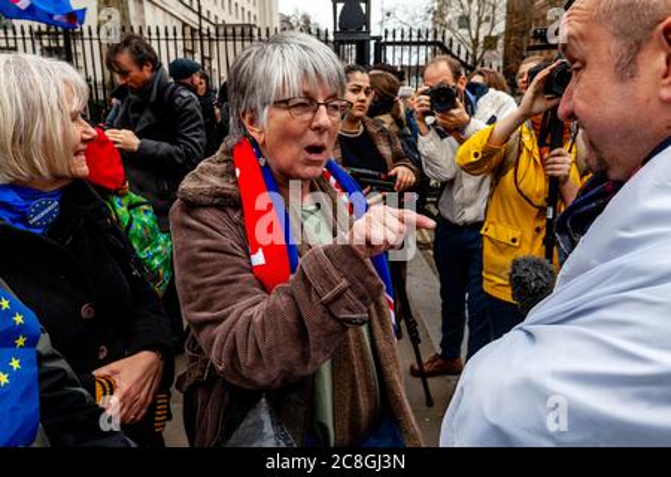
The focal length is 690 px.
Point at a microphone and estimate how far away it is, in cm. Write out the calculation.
Location: (531, 280)
Edges: (525, 316), (536, 257)
Size in the image = sqrt((536 - 525)^2 + (316 - 257)^2) = 60 px
Physical size: about 17.5 cm
Distance = focal length * physical size / size in the image = 690 * 17.5 / 60 = 201.2 cm
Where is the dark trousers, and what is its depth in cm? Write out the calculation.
Location: (460, 286)
Edges: (457, 225), (467, 358)
Size in the image = sqrt((467 - 457)^2 + (358 - 225)^2) = 133 px
Physical size: about 66.9 cm
Distance = focal length * physical size / size in the image = 690 * 66.9 / 133 = 347.1 cm
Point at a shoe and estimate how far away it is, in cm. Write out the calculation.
Location: (437, 367)
Edges: (410, 368), (462, 364)
Size in the image = sqrt((462 - 410)^2 + (368 - 364)^2) = 52 px
Physical size: about 27.6 cm
Distance = focal length * physical size / size in the image = 690 * 27.6 / 52 = 366.2 cm
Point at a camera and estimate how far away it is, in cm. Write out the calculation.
Location: (553, 78)
Edges: (530, 72), (570, 81)
Size in the image = sqrt((570 - 530)^2 + (81 - 72)^2) = 41 px
Physical size: about 14.4 cm
Distance = focal length * physical size / size in the image = 690 * 14.4 / 41 = 242.3 cm
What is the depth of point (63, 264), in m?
1.83
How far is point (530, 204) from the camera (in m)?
2.74
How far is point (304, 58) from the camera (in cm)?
181.4
